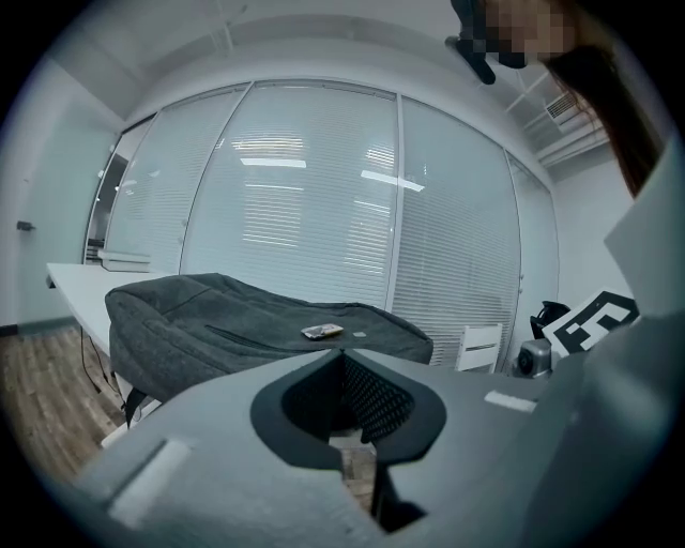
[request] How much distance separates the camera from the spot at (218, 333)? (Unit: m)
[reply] About 0.152 metres.
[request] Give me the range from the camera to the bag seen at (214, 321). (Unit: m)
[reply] About 0.167 metres.
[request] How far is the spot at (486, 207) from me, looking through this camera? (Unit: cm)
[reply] About 83.7 centimetres.
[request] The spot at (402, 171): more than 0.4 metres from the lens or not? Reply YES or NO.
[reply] YES.
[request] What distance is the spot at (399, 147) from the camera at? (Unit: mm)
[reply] About 783 millimetres.
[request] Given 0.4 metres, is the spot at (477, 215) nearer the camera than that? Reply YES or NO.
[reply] NO.
